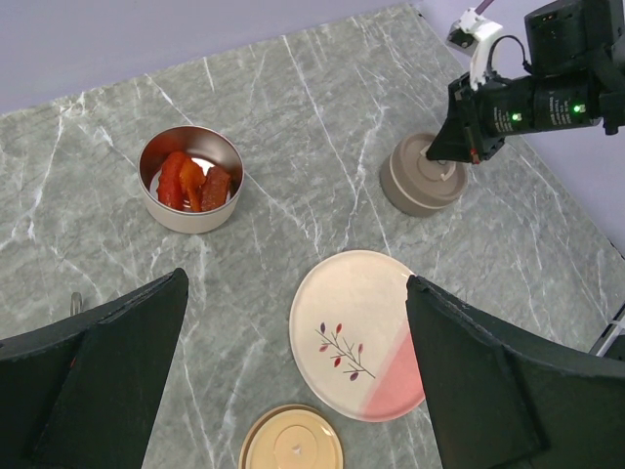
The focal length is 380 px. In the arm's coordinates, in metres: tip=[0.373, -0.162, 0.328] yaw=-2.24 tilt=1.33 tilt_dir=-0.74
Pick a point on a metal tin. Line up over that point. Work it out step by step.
Metal tin: at (157, 208)
Going straight down, the gripper lands at: (222, 368)
Offset right in the picture: about -0.092 m
Offset up in the picture: about 0.157 m
Picture right, in the arm's axes = (cos(yaw), sin(yaw)) = (cos(-2.24), sin(-2.24)) = (-0.620, -0.784)
Picture up, in the arm's axes = (-sin(yaw), cos(yaw)) = (0.784, -0.620)
Move = offset right * picture right + offset up * picture up = -0.092 * (-0.620, -0.784) + 0.157 * (0.784, -0.620) = (0.180, -0.025) m
New position = tip + move = (0.373, -0.162) + (0.180, -0.025) = (0.553, -0.187) m
Length of the move = sqrt(0.180^2 + (-0.025)^2) = 0.182 m
Lined up to begin with (within 0.02 m)? 0.182 >= 0.02, so no
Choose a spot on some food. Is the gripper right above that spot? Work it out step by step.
Food: at (190, 180)
Going straight down, the gripper lands at: (222, 368)
Offset right in the picture: about -0.064 m
Offset up in the picture: about 0.203 m
Picture right, in the arm's axes = (cos(yaw), sin(yaw)) = (cos(-2.24), sin(-2.24)) = (-0.620, -0.784)
Picture up, in the arm's axes = (-sin(yaw), cos(yaw)) = (0.784, -0.620)
Move = offset right * picture right + offset up * picture up = -0.064 * (-0.620, -0.784) + 0.203 * (0.784, -0.620) = (0.199, -0.076) m
New position = tip + move = (0.373, -0.162) + (0.199, -0.076) = (0.572, -0.238) m
Length of the move = sqrt(0.199^2 + (-0.076)^2) = 0.213 m
Lined up (within 0.02 m)? 0.213 >= 0.02, so no
